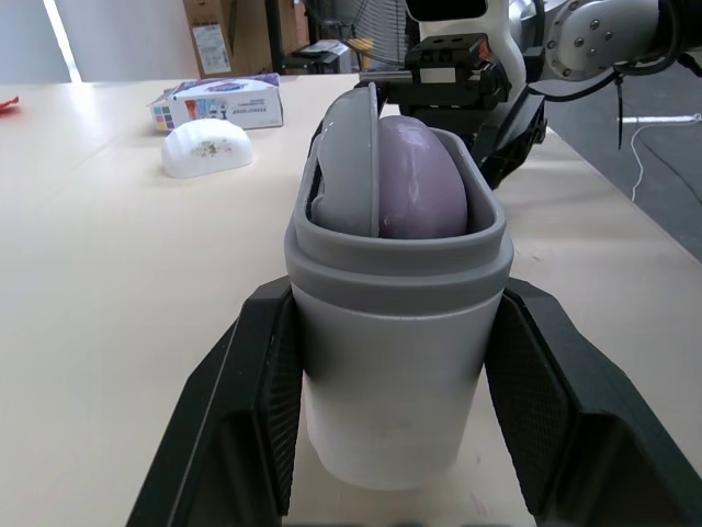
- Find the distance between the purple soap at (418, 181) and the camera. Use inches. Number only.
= 3.1
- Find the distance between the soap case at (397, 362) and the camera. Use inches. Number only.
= 3.0
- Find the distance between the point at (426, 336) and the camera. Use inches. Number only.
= 2.9
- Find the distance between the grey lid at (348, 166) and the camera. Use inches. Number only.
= 3.0
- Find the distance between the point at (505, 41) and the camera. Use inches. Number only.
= 8.6
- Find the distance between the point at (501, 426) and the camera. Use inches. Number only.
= 3.3
